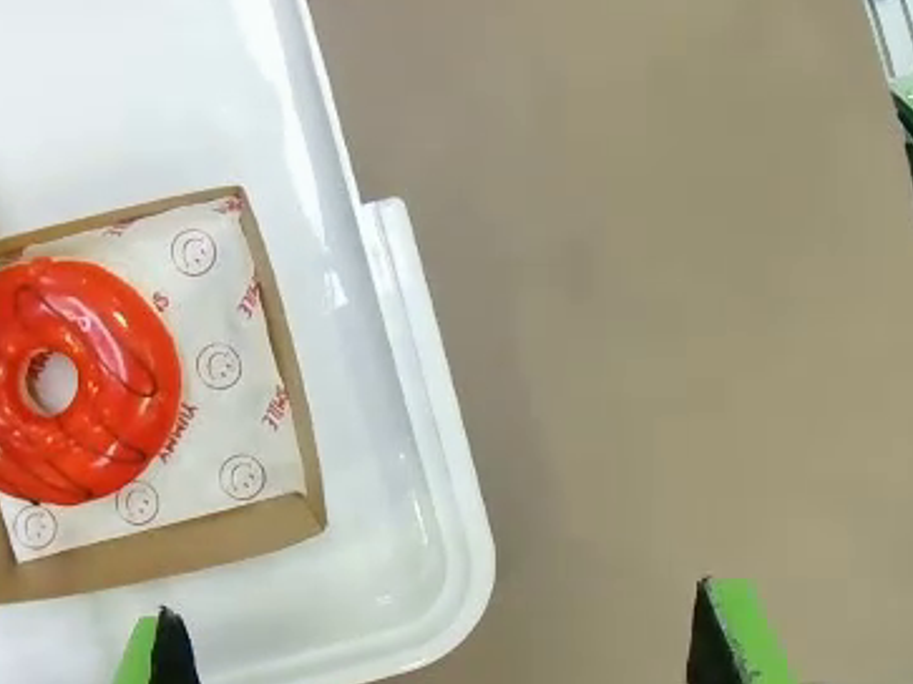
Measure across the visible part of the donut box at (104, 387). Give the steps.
Real size ≈ 13.8 cm
Edge pixels: (63, 225), (152, 578)
Size in the image = √((152 - 63)² + (578 - 225)²) = 364 px
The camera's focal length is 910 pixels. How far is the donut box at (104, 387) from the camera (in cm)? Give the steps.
Depth = focal length · real size / size in the image = 910 · 13.8 / 364 = 34.5 cm
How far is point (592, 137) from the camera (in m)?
0.362
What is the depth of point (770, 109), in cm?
36.7
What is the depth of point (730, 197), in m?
0.370
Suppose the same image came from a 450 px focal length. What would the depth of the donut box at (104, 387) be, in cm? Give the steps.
Depth = focal length · real size / size in the image = 450 · 13.8 / 364 = 17.1 cm
